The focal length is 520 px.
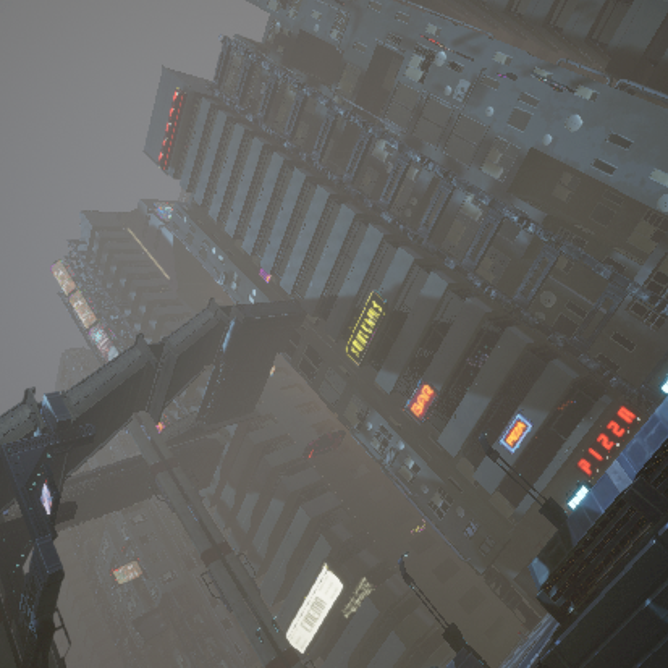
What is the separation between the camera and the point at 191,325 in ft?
119

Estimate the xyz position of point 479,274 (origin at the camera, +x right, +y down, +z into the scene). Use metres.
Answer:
(9.57, -3.98, 32.81)

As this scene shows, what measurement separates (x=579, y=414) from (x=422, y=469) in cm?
1263

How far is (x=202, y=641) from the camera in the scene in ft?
220

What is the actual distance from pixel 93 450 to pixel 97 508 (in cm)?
1942

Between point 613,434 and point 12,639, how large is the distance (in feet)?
97.9

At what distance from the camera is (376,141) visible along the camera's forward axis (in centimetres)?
3740

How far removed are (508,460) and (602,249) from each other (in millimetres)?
13280

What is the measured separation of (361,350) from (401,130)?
15.9 metres

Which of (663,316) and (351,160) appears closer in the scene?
(663,316)

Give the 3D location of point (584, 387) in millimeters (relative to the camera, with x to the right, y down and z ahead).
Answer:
(13457, 2780, 26989)

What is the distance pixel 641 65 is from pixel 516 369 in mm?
18321

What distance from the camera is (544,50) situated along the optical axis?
1750 inches

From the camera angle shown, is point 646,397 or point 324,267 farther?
point 324,267

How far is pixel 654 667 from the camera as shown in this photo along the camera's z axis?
16422 mm

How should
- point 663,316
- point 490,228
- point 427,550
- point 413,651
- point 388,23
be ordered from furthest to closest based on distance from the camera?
1. point 427,550
2. point 413,651
3. point 388,23
4. point 490,228
5. point 663,316

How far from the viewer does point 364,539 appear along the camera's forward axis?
47.1 metres

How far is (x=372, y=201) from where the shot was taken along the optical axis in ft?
118

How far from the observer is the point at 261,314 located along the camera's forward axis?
127 ft

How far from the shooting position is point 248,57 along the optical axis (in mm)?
43627

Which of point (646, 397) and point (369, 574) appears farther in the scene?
point (369, 574)

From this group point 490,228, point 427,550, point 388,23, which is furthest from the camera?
point 427,550

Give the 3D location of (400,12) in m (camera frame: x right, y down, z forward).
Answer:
(4.75, -22.88, 34.45)
